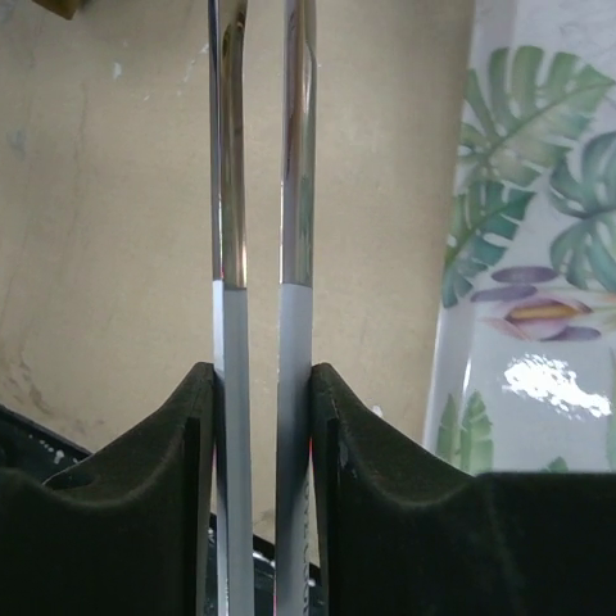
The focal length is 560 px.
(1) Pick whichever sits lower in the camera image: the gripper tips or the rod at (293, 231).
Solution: The gripper tips.
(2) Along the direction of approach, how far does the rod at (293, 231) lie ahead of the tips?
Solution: 2.1 centimetres.
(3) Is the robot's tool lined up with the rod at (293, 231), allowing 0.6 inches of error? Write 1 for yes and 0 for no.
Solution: 0
